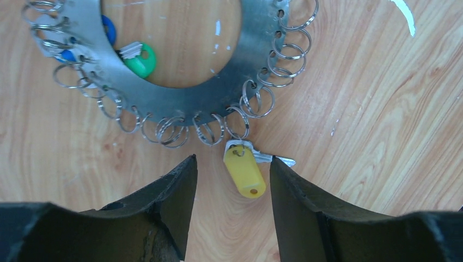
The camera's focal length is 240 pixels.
Along the approach vector, what's the offset from the TCP to the yellow tag? Tell me briefly.

Approximately 0.4 in.

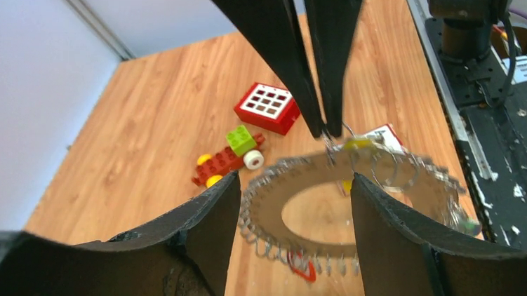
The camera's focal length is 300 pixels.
Along the approach vector, what's the offset from the TCP to the green brick? Tell me briefly.

Approximately 7.5 in.

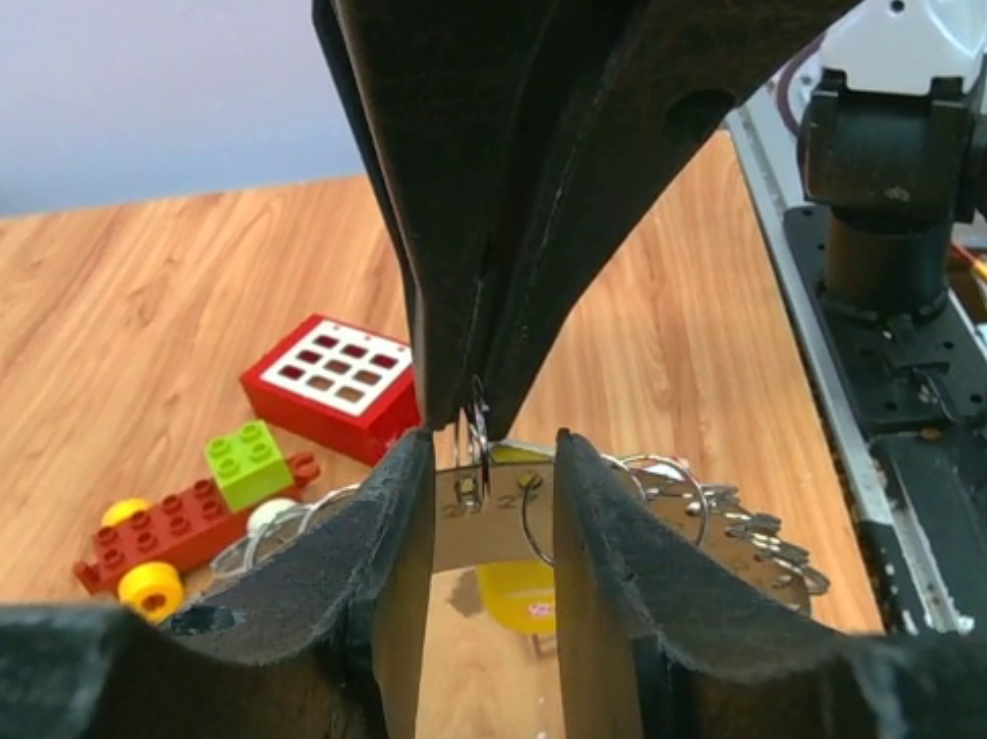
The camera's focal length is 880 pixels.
Along the approach vector, what's the offset from the TCP to the red block seen at 328,385? Tell me briefly.

Approximately 7.8 in.

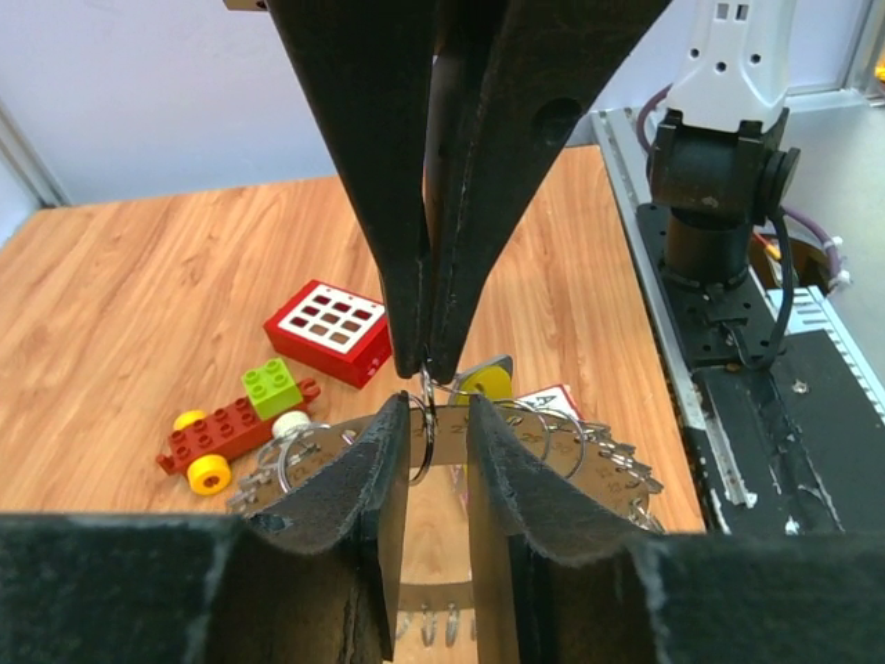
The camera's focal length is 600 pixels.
Along the approach vector, what's the offset from the TCP to the red block seen at 325,331? Tell me briefly.

Approximately 8.6 in.

